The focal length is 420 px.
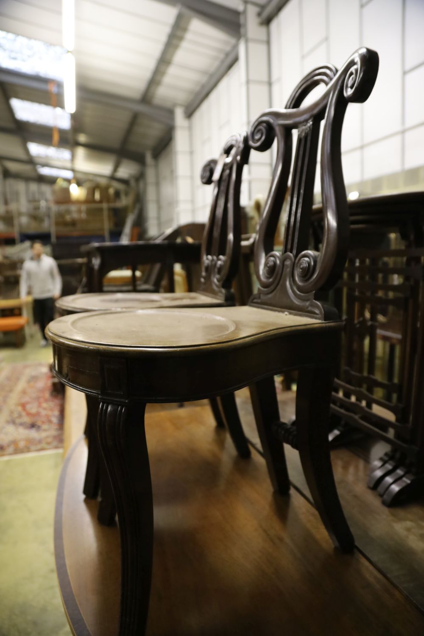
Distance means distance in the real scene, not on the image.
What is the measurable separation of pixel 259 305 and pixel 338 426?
2.10 feet

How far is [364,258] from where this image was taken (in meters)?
1.33

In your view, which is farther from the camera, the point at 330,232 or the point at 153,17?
the point at 153,17

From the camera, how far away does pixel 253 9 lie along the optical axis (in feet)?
15.1

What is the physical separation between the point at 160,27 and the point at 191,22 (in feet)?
1.59

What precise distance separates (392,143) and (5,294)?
228 inches

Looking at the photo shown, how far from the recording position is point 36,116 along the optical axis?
9852 mm

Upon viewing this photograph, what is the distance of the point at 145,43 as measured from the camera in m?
5.80

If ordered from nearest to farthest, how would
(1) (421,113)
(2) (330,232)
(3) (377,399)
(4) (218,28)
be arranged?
(2) (330,232), (3) (377,399), (1) (421,113), (4) (218,28)

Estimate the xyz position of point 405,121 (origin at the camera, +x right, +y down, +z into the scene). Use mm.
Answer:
(1276, -1298, 2779)

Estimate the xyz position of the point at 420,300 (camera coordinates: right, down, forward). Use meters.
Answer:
(0.55, -0.05, 1.12)

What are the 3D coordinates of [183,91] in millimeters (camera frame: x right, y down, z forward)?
(-478, -3785, 7043)

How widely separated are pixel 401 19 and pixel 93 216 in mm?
11154

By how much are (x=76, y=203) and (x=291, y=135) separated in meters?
13.1

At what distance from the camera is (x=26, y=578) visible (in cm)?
141

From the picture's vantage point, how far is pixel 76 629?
77cm

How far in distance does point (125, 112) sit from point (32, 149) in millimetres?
5600

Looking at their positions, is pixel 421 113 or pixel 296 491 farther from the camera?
pixel 421 113

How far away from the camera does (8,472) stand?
229 cm

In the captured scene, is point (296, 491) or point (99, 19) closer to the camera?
point (296, 491)

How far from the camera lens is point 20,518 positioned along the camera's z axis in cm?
181

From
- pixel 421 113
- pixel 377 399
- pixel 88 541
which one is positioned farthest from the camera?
pixel 421 113

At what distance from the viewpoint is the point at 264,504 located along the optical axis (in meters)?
1.13
